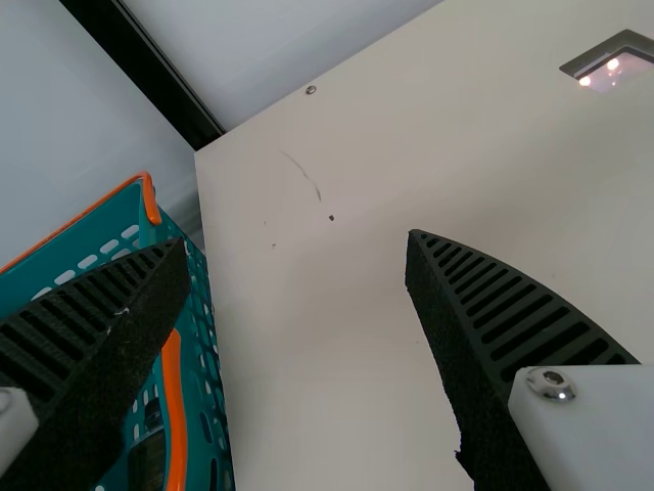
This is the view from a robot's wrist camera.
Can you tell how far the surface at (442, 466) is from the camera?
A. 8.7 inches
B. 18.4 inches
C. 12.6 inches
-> A. 8.7 inches
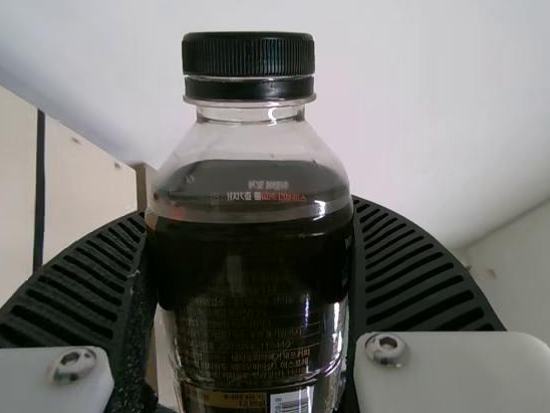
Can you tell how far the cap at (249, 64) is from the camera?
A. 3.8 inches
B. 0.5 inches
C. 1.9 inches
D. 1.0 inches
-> A. 3.8 inches
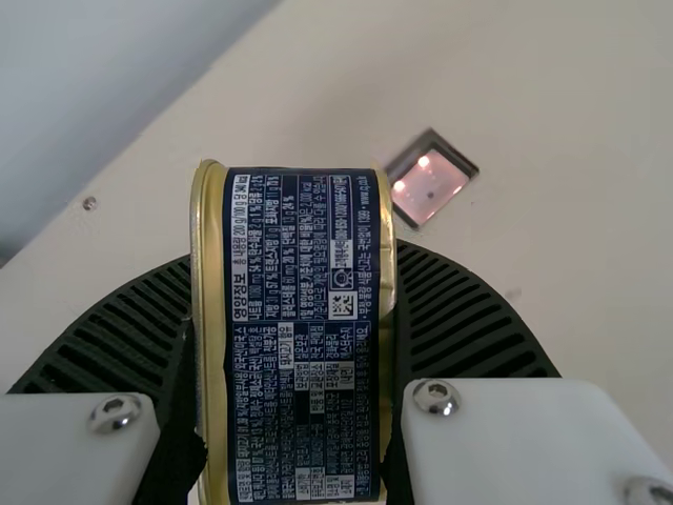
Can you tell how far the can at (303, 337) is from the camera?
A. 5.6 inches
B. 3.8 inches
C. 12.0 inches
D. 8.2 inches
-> B. 3.8 inches
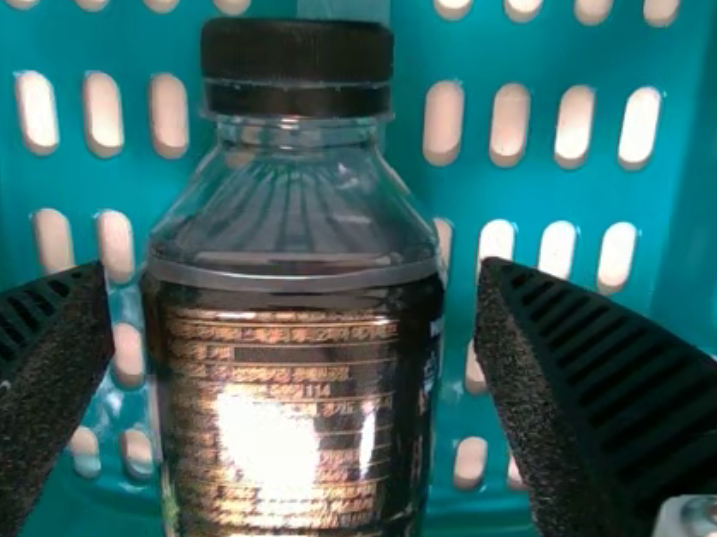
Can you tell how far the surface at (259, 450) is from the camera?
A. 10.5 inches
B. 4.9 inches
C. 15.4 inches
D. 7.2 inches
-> B. 4.9 inches
